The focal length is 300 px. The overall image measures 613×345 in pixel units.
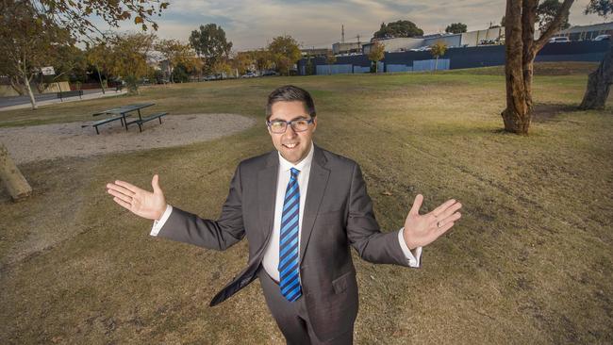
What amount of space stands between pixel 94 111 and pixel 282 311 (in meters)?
22.7

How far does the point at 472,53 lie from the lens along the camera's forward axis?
47250mm

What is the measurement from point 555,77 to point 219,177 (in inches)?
1265

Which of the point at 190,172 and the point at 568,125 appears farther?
the point at 568,125

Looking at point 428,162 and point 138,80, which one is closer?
point 428,162

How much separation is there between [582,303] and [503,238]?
131 centimetres

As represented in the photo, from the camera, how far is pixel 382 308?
3428mm

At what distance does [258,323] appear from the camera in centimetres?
331

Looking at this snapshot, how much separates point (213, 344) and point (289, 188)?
2100mm

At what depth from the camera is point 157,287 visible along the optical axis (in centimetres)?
394

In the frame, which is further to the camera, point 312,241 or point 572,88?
point 572,88

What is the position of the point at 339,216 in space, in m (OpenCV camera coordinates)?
(0.23, 0.30, 2.05)

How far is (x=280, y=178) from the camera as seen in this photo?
216 centimetres

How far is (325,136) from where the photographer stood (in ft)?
34.7

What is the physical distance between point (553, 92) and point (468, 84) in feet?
23.4

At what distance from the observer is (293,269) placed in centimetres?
207

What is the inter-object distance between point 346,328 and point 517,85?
33.4 ft

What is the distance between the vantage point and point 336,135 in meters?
10.7

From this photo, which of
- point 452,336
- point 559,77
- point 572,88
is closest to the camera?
point 452,336

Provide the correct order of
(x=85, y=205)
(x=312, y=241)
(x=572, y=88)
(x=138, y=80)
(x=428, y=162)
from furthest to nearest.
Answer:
1. (x=138, y=80)
2. (x=572, y=88)
3. (x=428, y=162)
4. (x=85, y=205)
5. (x=312, y=241)

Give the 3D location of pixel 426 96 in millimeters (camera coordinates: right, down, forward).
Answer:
(7654, -4832, 19281)

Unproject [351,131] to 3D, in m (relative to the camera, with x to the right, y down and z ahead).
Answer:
(1.66, -1.52, 11.20)

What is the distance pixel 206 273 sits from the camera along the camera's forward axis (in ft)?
13.7
